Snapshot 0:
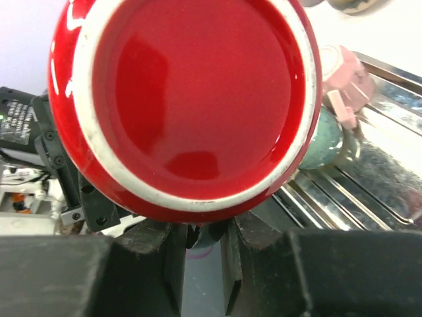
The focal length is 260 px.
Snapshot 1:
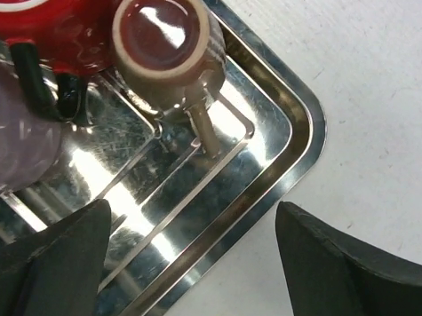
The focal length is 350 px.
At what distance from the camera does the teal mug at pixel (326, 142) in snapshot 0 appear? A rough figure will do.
approximately 38 cm
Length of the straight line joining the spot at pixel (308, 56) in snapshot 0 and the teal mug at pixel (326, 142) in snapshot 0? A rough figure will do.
approximately 33 cm
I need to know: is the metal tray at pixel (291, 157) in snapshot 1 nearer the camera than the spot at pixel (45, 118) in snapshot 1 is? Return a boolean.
false
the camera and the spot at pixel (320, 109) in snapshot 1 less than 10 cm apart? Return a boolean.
false
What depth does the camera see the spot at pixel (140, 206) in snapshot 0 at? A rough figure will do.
approximately 8 cm
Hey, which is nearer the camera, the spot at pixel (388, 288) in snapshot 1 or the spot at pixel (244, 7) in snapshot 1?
the spot at pixel (388, 288) in snapshot 1
